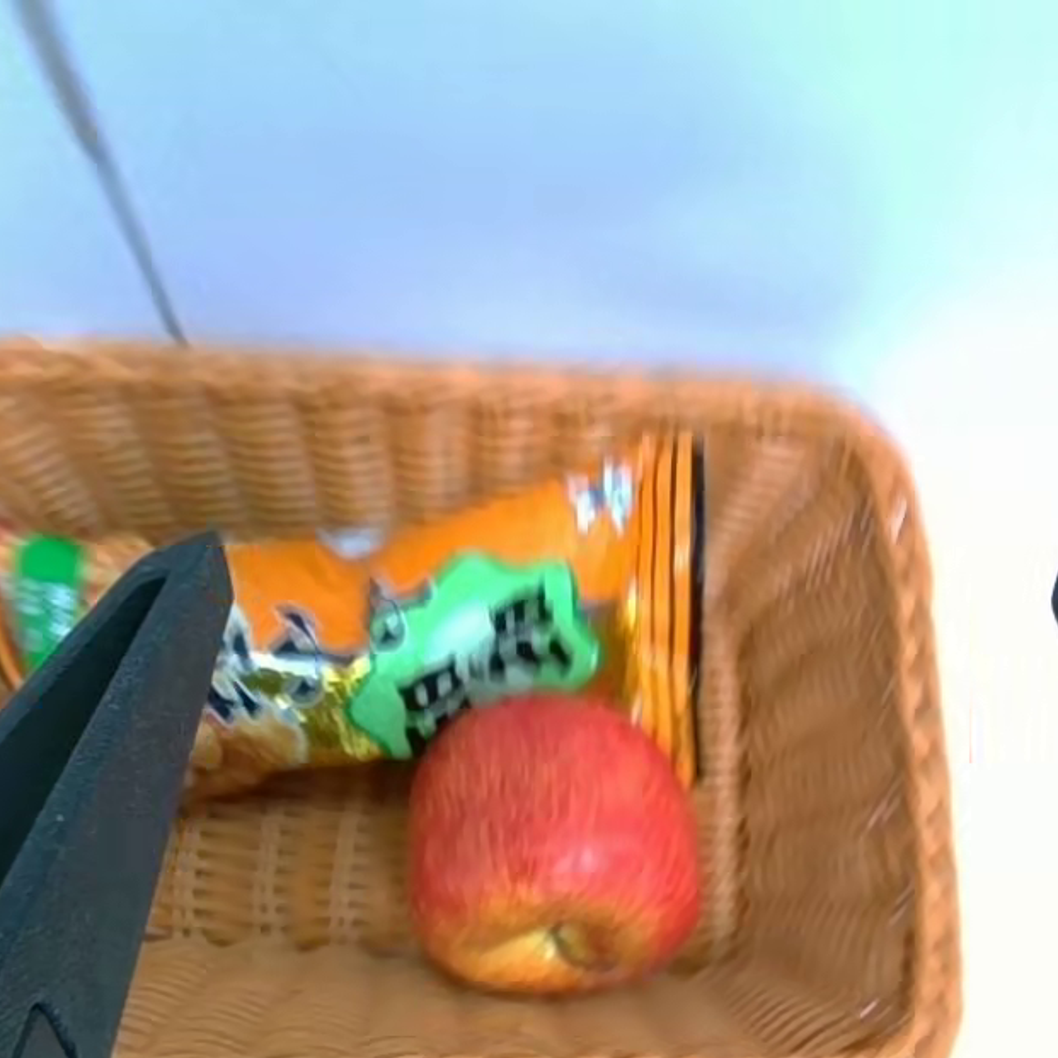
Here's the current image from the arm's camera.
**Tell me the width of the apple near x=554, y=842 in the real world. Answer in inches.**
Roughly 3.0 inches.

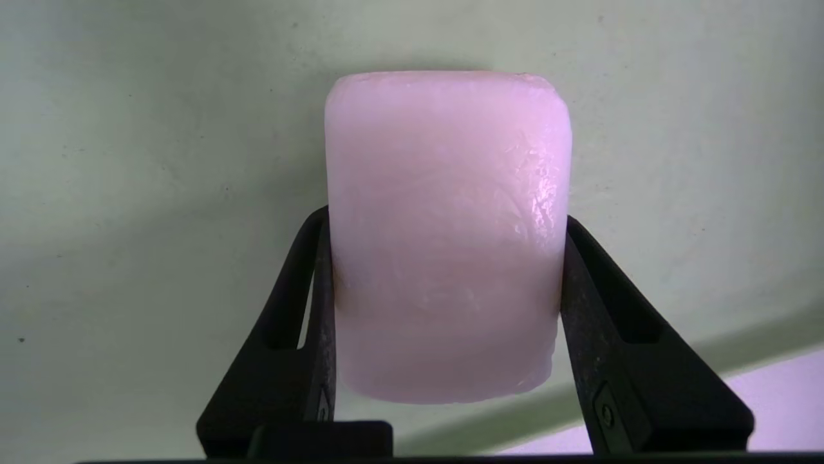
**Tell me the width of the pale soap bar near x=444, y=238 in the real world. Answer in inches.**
Roughly 2.5 inches.

